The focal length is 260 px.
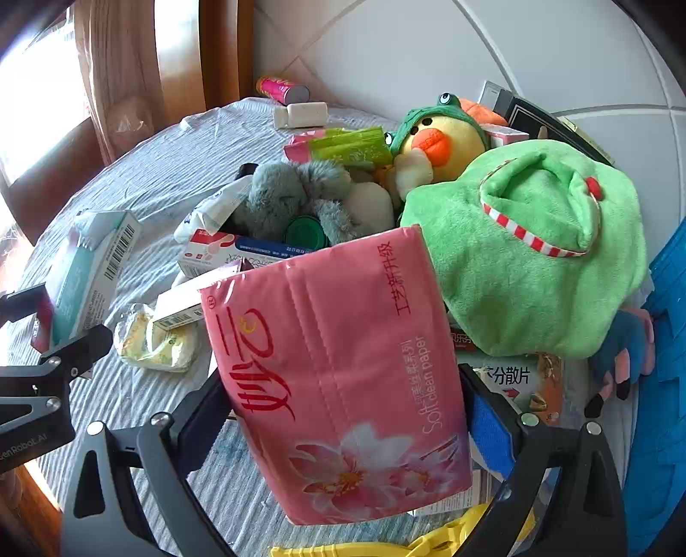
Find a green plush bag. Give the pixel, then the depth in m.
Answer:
(536, 249), 0.126 m

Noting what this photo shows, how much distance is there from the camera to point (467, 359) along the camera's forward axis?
18.0cm

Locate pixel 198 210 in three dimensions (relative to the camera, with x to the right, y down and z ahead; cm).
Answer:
(-12.8, -7.1, 20.2)

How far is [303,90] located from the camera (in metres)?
0.499

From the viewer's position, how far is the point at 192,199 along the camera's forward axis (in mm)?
297

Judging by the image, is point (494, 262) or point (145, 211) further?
point (145, 211)

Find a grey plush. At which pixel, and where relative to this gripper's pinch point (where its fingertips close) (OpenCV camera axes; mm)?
[292, 197], offset (-46, -120, 95)

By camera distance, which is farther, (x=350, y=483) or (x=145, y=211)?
(x=145, y=211)

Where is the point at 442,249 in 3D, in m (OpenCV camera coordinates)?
(0.060, -0.024, 0.147)

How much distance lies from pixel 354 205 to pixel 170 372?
0.741 feet

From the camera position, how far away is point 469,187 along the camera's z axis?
0.495ft

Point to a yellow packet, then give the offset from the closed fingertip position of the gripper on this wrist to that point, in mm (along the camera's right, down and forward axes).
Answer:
(154, 343), offset (-161, 9, 51)

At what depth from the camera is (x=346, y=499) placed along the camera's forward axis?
8.2 cm

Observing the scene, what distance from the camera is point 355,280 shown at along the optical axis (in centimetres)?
8.6

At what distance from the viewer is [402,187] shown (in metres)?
0.257

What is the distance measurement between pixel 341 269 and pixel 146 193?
1.361 ft

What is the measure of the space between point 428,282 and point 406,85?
59.2 centimetres

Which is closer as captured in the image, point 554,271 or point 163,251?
point 554,271

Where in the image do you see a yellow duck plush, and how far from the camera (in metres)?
(442, 146), 0.243 metres

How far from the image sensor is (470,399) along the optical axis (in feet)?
0.285

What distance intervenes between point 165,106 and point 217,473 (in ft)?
3.368

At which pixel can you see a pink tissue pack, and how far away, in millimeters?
(339,364), 85 millimeters
